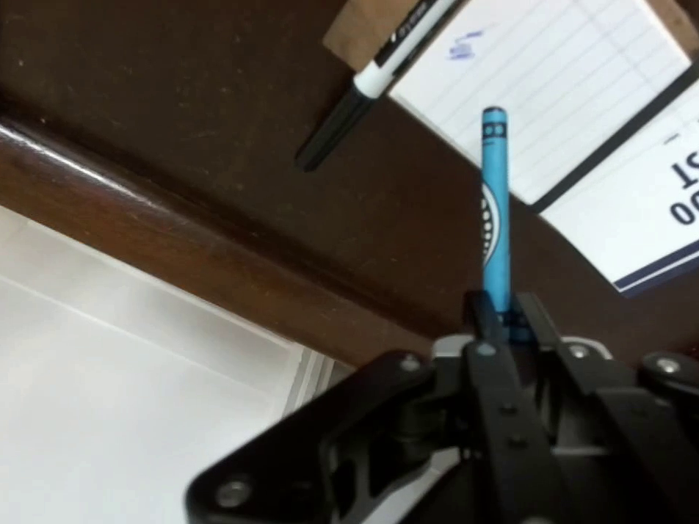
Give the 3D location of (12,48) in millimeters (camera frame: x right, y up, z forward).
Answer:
(-137, 88, 235)

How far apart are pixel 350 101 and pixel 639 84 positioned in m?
0.10

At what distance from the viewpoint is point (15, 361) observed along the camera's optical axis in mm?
1250

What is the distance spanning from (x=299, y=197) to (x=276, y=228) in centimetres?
2.8

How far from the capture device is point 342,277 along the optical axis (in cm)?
29.5

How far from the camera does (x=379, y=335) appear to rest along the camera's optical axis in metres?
0.30

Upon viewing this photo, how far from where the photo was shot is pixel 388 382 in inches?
4.40

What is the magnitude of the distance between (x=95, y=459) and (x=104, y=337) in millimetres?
289

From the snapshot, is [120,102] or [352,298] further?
[352,298]

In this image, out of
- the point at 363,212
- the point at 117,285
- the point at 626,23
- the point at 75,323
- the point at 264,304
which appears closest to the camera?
the point at 626,23

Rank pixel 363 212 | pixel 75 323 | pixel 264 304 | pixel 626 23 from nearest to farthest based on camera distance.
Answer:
1. pixel 626 23
2. pixel 363 212
3. pixel 264 304
4. pixel 75 323

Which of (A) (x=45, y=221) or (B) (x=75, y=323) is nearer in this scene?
(A) (x=45, y=221)

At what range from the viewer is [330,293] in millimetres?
292

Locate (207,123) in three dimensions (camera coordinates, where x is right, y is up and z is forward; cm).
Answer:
(-6.1, 6.0, 24.1)

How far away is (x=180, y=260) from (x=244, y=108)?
87 millimetres

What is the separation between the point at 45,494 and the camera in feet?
3.73

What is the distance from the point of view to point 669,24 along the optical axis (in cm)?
15.0

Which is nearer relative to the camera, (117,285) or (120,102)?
(120,102)

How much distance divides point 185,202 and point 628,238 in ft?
0.67

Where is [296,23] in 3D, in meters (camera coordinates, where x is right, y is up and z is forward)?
(-0.019, 0.087, 0.198)

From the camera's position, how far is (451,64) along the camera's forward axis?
0.17m

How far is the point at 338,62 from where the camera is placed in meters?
0.20

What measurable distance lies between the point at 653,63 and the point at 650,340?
174 mm
